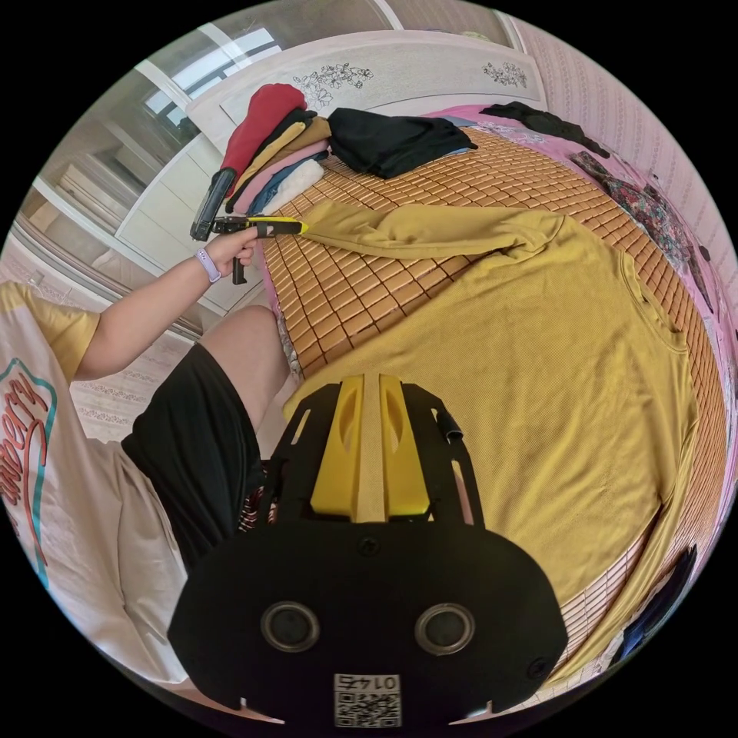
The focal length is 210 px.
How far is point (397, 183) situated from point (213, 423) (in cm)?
58.0

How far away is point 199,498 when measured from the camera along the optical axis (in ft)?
0.67

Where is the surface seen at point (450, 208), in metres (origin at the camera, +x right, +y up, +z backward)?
(0.142, 0.296, -0.296)

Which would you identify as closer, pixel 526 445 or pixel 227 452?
pixel 526 445

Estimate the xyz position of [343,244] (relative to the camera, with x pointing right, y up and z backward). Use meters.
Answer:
(-0.047, 0.230, -0.332)

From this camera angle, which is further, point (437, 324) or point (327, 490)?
point (437, 324)

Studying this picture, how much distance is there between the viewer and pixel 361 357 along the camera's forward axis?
260 millimetres

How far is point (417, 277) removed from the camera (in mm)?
276

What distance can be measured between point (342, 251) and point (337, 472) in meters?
0.36

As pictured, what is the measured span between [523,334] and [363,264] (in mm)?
249

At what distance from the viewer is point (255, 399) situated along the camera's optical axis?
12.96 inches

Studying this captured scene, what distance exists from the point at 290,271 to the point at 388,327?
236 mm

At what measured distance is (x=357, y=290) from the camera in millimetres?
298

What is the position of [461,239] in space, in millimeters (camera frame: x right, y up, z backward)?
(139, 208, -271)

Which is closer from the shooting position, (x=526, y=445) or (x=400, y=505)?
(x=400, y=505)

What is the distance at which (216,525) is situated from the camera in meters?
0.21

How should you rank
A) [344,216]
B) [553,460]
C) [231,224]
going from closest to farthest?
[553,460], [231,224], [344,216]

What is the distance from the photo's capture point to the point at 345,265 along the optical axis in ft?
1.05

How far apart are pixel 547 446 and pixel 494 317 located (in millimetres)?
161

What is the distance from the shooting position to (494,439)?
0.651 feet

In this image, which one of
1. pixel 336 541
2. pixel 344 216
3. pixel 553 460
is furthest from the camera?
pixel 344 216

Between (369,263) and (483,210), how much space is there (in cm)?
23.1

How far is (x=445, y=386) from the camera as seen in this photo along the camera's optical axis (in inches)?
8.96
